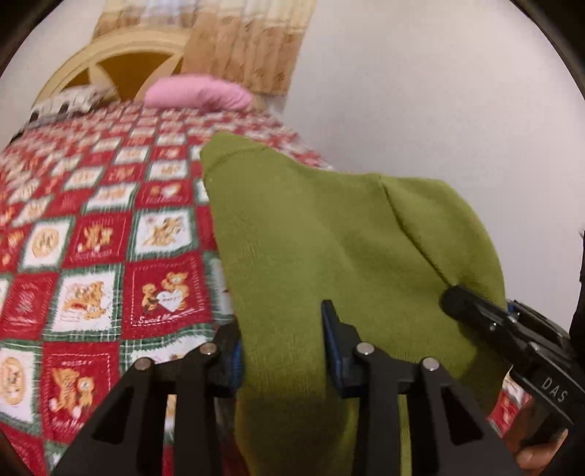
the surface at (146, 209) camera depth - 274 mm.
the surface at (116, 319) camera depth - 158 mm.
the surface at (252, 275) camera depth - 109 mm.
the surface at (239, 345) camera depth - 83 mm.
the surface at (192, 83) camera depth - 795 mm.
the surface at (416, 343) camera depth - 113 mm.
